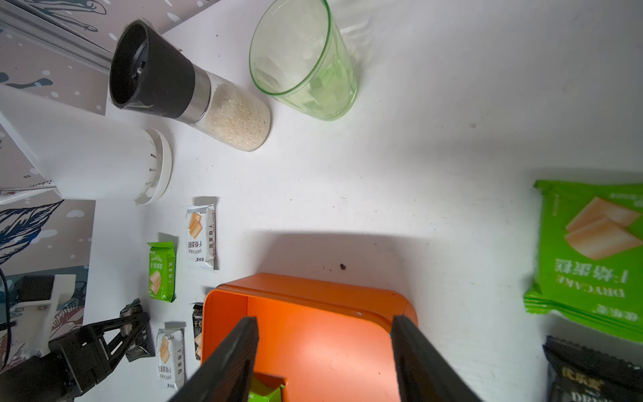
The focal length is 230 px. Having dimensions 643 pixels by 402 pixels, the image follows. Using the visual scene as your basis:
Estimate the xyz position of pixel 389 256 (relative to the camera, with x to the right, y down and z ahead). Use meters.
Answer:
(0.059, 0.046, 0.194)

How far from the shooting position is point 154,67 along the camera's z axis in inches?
6.23

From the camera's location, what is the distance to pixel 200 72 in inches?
7.70

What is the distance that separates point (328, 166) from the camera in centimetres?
22.8

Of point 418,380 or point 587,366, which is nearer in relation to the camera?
point 418,380

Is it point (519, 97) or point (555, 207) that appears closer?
point (555, 207)

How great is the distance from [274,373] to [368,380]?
10.4 centimetres

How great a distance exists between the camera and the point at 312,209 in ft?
0.763

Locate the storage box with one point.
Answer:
(313, 288)

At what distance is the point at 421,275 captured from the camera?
0.182 meters

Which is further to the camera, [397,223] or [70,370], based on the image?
[70,370]

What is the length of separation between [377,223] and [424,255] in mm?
44

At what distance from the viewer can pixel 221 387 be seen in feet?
0.212

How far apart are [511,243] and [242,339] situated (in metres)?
0.179

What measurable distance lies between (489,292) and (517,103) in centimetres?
12.7

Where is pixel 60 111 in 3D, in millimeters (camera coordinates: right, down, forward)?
(-300, -94, 258)

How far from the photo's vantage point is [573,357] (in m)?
0.128

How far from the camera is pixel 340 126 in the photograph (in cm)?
22.4
